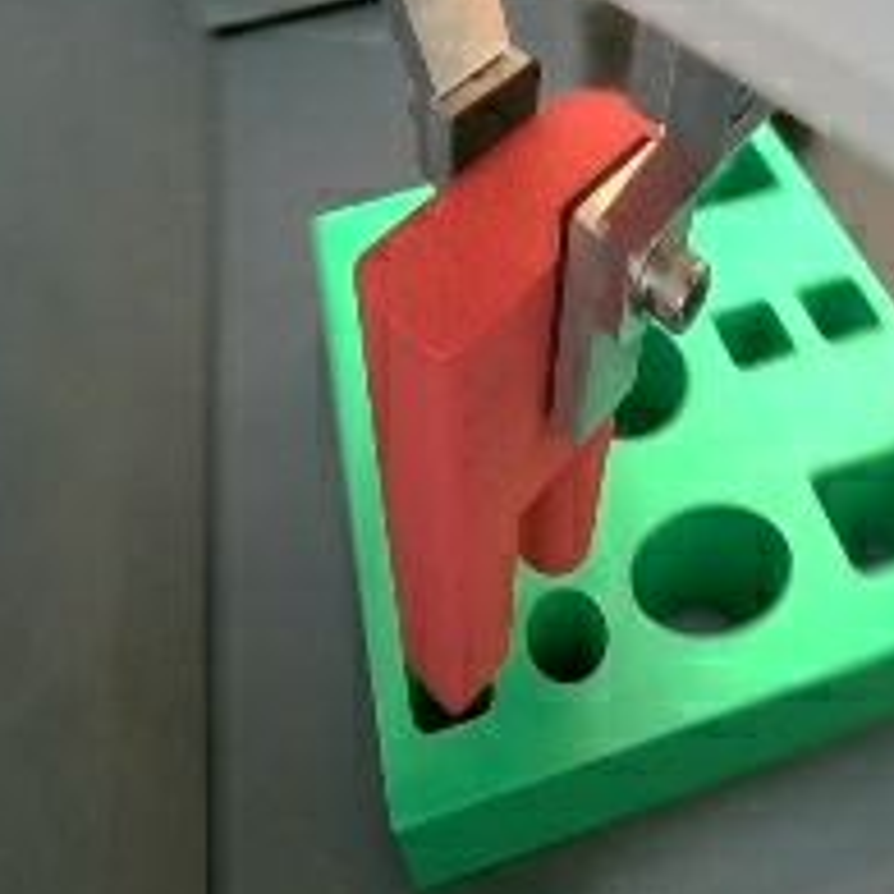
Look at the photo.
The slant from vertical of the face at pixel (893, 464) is 6 deg.
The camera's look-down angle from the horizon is 48 deg.
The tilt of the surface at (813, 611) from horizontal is 1 deg.
